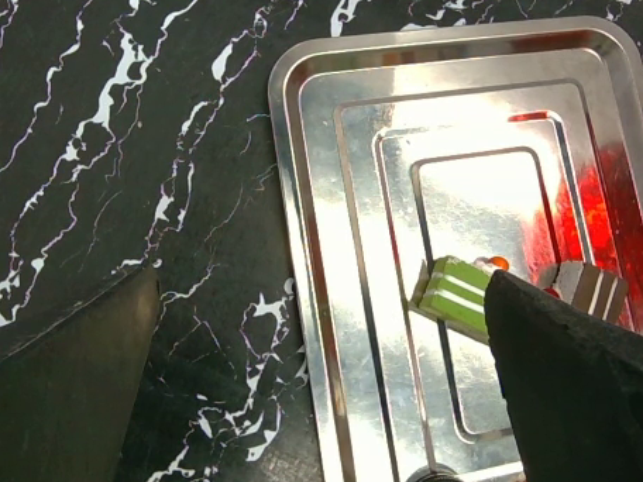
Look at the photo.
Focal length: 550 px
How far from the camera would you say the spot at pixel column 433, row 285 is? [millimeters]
328 mm.
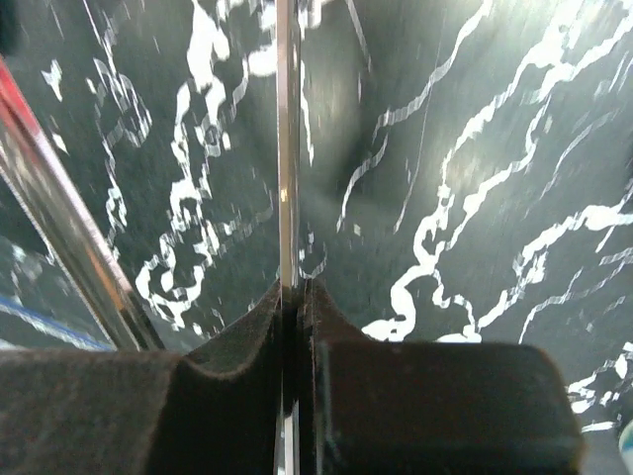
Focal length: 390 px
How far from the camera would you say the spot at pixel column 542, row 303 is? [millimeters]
206 mm.
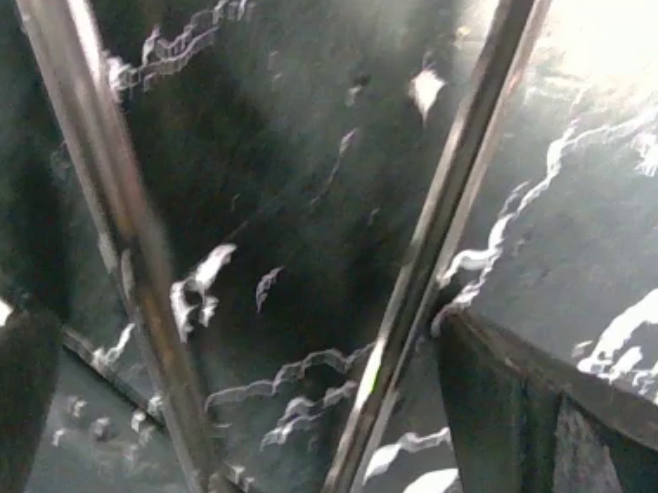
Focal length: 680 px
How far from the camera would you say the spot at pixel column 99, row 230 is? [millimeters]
145 mm.
